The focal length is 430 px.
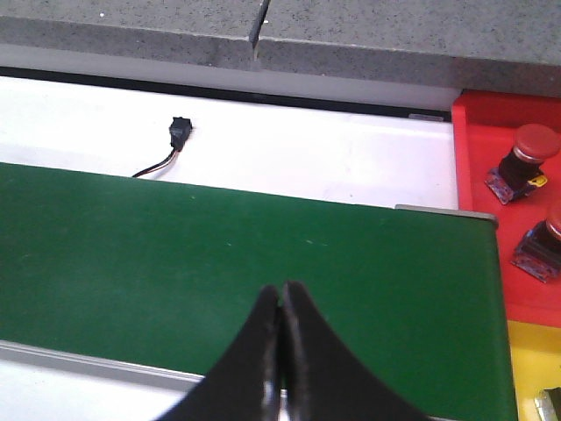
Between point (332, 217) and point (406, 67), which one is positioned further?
point (406, 67)

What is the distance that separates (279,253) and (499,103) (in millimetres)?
294

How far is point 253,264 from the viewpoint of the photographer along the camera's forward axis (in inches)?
12.71

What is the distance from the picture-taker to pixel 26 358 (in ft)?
1.062

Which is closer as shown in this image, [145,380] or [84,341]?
[84,341]

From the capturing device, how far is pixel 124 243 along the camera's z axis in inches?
13.25

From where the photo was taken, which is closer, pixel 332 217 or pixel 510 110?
pixel 332 217

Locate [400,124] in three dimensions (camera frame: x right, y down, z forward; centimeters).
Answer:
(13.8, -8.5, 49.0)

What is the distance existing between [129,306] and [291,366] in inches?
9.96

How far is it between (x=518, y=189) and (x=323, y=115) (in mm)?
216

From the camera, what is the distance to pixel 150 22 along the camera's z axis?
1.493ft

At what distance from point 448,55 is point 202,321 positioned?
0.325m

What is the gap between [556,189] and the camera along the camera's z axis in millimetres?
429

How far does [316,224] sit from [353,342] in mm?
94

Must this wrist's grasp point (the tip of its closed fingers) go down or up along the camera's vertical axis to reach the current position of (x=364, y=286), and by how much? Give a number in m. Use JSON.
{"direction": "down", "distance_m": 0.030}

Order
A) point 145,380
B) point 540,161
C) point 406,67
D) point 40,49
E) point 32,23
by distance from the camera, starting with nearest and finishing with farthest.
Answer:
point 145,380
point 540,161
point 406,67
point 32,23
point 40,49

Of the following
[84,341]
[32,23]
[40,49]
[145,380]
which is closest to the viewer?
[84,341]

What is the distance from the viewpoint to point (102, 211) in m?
0.353

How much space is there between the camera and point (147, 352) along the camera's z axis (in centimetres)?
29.0

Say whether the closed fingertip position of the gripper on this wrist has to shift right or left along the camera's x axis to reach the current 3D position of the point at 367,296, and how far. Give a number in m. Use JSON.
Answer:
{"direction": "right", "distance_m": 0.061}

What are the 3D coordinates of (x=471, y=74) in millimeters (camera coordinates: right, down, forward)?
(187, -121, 421)

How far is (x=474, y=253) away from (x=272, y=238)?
0.495 feet

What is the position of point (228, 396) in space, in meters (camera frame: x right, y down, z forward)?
(-0.007, 0.029, 0.066)

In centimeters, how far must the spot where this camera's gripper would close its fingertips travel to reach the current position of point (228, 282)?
20.4

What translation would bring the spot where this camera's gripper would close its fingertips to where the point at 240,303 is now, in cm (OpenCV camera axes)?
(-2.9, 4.1, 19.0)

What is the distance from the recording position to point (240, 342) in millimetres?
83

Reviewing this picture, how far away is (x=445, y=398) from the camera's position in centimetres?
26.9
